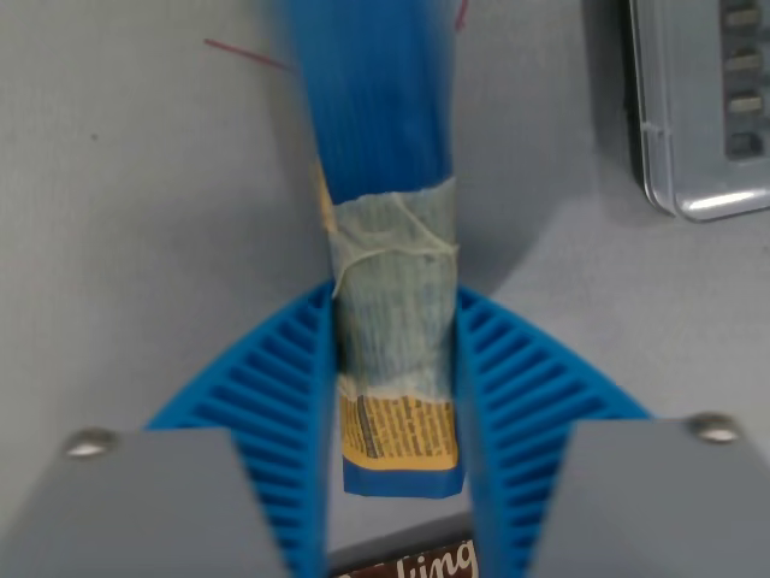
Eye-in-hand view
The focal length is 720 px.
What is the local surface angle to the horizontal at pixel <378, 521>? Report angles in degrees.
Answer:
0°
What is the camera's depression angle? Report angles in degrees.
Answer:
67°
